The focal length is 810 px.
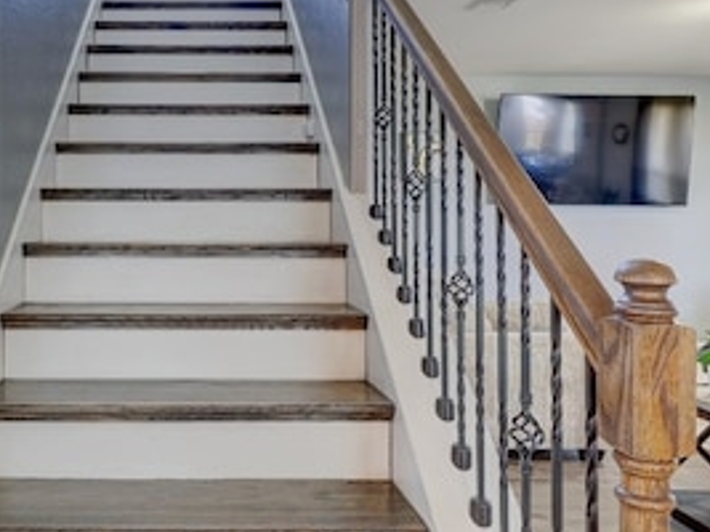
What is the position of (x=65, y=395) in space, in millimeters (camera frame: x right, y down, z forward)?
(-675, 302, 1817)

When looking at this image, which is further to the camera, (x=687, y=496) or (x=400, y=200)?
(x=687, y=496)

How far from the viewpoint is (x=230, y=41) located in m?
3.65

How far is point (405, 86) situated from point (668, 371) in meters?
1.28

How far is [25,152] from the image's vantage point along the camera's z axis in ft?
7.35

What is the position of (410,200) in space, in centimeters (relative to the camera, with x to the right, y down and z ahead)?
(13, -17, 212)

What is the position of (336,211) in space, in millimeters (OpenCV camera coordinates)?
(-69, -168, 2498)

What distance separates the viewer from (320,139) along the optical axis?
2812 mm

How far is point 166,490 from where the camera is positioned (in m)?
1.71

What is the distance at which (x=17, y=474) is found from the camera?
1.72m

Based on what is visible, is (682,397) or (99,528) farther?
(99,528)

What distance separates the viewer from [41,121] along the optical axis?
2.47 metres

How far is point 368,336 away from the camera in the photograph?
6.82 ft

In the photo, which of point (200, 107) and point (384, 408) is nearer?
point (384, 408)

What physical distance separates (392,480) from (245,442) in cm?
33

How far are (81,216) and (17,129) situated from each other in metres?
0.39

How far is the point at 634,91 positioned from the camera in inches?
312

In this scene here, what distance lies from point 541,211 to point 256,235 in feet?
4.56

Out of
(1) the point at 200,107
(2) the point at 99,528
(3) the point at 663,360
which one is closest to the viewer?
(3) the point at 663,360

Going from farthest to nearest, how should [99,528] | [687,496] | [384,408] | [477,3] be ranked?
[477,3] > [687,496] > [384,408] > [99,528]

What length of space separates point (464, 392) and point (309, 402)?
13.3 inches

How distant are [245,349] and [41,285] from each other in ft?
2.11

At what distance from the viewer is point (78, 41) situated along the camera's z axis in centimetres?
323
